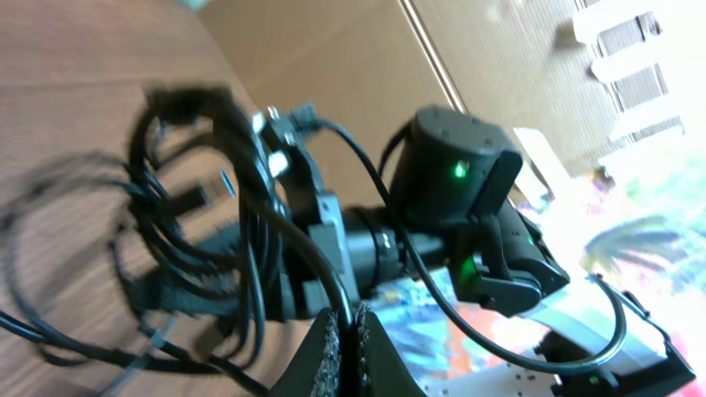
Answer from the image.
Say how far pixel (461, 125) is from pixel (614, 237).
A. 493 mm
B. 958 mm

B

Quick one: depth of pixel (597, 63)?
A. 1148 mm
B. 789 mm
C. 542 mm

B

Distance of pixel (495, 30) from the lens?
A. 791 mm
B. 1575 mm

A

